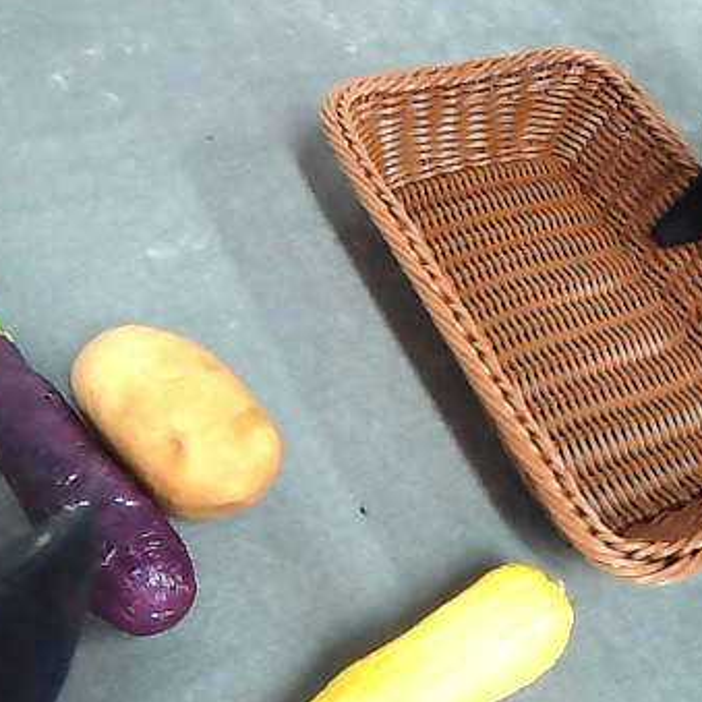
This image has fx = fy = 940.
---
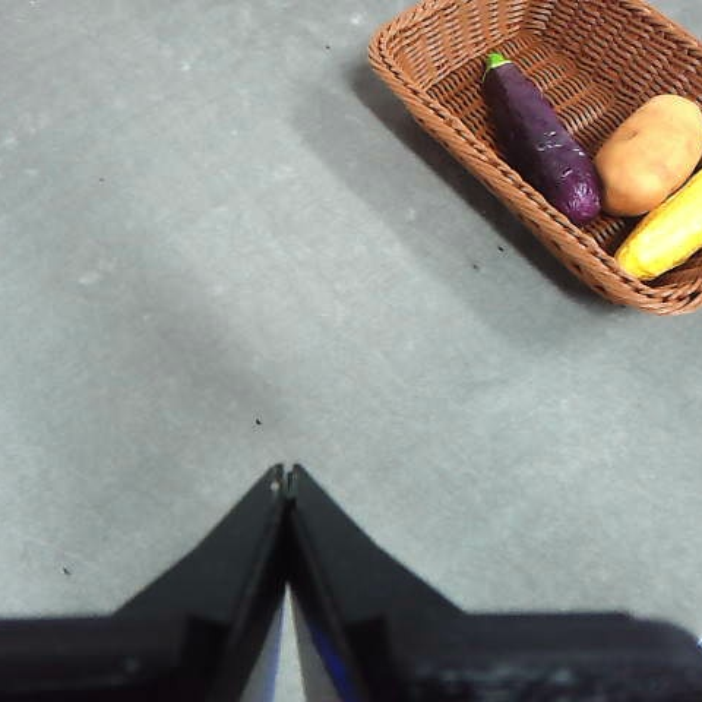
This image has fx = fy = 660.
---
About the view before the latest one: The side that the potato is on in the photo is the left.
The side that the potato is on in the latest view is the right.
